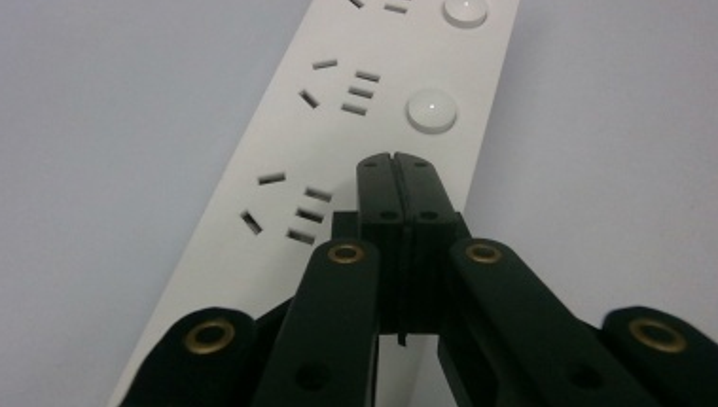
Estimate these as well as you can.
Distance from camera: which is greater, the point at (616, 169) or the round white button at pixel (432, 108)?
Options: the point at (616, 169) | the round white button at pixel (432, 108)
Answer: the point at (616, 169)
